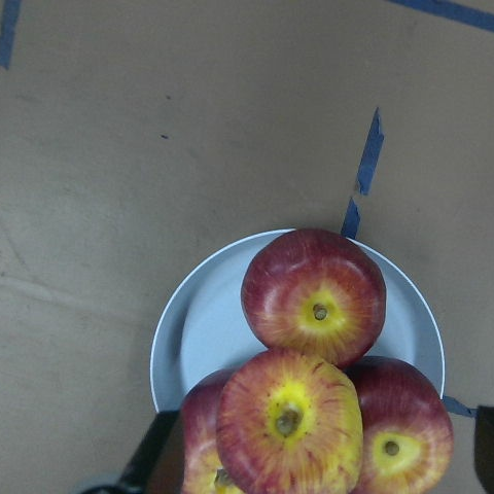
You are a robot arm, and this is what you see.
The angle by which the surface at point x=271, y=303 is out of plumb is 74 deg.
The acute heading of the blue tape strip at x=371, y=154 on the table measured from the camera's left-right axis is 78 deg.
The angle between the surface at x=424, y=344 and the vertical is 36 deg.
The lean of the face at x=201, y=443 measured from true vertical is 54 deg.
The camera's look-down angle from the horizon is 80 deg.
